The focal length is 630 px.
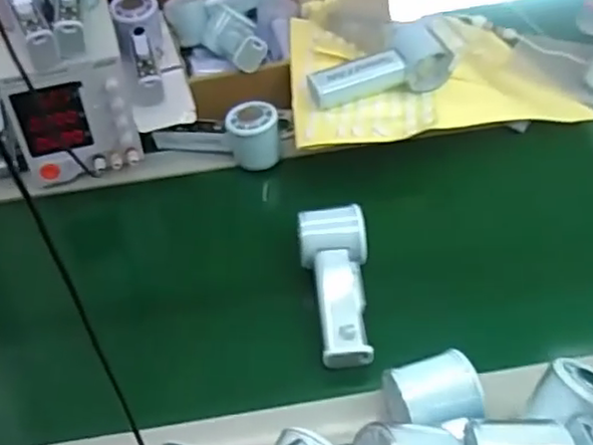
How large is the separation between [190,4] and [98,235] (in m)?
0.342

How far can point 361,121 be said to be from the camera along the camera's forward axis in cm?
68.8

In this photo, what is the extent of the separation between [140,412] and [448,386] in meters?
0.489

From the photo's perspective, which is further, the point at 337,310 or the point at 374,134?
the point at 374,134

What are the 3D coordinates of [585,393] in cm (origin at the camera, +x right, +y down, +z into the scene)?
(19.1, 11.3, 45.5)

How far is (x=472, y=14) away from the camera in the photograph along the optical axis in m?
0.950

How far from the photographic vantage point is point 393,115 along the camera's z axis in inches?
27.49

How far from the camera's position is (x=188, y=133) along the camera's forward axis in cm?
73.4

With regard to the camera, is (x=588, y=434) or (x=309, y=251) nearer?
(x=588, y=434)

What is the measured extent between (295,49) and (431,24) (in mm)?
161

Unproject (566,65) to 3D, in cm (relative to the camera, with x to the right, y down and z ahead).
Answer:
(36.3, -21.5, 89.0)

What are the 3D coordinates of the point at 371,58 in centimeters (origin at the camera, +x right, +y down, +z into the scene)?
(8.2, -18.2, 70.3)

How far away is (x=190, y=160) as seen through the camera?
0.738 meters

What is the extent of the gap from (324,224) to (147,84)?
10.68 inches

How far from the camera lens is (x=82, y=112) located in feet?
2.158

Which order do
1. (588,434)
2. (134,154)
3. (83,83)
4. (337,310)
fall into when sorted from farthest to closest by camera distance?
(134,154), (83,83), (337,310), (588,434)

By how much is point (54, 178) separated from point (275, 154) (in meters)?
0.255

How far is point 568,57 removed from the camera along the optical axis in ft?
2.929

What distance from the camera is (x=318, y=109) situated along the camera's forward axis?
703 mm

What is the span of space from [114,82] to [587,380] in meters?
0.498

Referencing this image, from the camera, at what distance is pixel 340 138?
675mm

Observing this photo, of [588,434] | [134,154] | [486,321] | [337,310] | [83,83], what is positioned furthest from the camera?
[486,321]

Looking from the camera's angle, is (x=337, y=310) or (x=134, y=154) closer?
(x=337, y=310)
